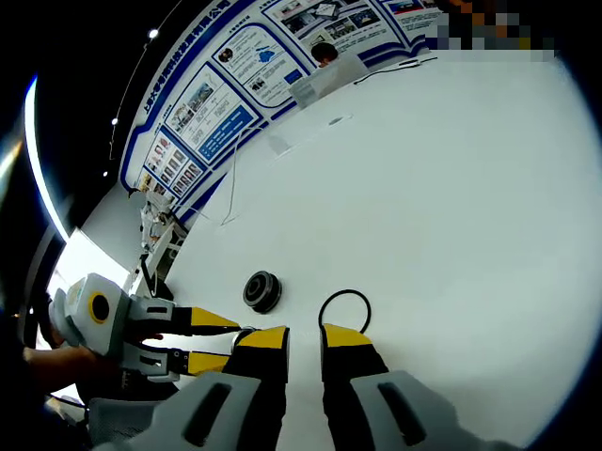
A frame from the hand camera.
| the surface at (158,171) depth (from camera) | 261.6 cm |
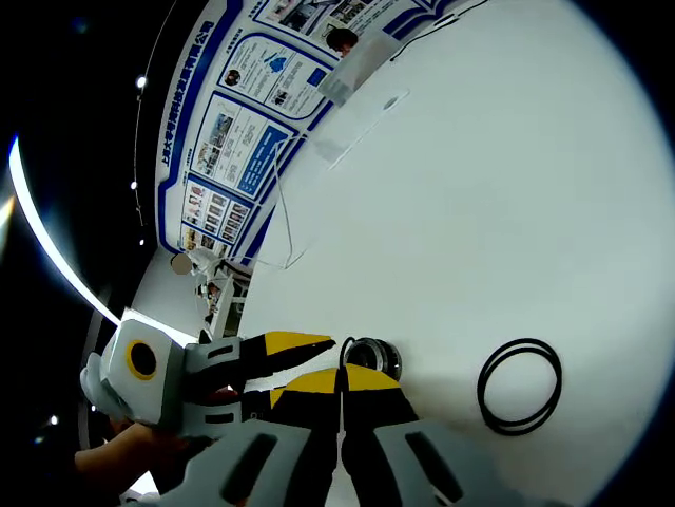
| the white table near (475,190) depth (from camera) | 13.7 cm |
